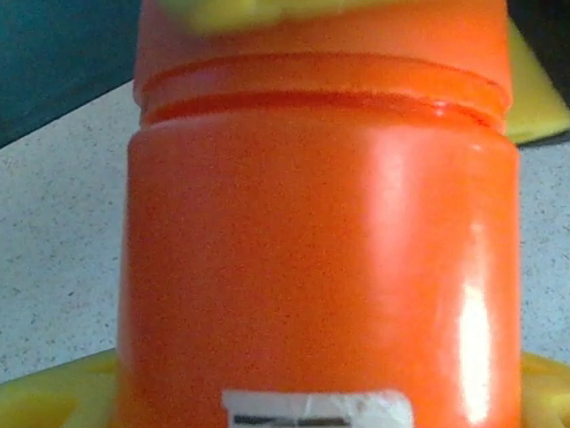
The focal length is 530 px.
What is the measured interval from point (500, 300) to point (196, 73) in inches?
1.62

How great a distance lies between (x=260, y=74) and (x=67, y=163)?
0.465 meters

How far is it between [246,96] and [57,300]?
36.3 centimetres

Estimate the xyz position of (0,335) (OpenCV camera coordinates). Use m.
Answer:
(-0.186, 0.079, 0.354)

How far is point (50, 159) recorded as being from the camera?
47.8 cm

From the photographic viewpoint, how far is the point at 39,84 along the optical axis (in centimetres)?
49.0

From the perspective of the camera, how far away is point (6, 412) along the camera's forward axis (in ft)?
0.222

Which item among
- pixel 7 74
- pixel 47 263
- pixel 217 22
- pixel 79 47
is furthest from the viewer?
pixel 79 47

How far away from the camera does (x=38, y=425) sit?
7.0 cm

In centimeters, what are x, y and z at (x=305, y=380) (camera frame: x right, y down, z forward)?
(0.2, 1.6, 5.0)

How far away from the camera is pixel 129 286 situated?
6.1 centimetres

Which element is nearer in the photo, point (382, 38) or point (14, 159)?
point (382, 38)

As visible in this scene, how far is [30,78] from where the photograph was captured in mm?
480

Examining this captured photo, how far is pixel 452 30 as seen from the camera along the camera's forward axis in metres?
0.053

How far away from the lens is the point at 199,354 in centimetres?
5.3

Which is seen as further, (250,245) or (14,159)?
(14,159)

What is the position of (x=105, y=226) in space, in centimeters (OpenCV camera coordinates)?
(-14.2, 1.0, 42.3)

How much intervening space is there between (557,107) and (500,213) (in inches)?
2.79

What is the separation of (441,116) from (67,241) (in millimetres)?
404

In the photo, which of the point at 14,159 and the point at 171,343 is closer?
the point at 171,343

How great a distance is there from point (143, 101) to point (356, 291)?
0.112 ft

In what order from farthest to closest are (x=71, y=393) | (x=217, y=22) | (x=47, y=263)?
(x=47, y=263) > (x=71, y=393) > (x=217, y=22)

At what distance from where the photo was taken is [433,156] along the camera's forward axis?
0.051 meters
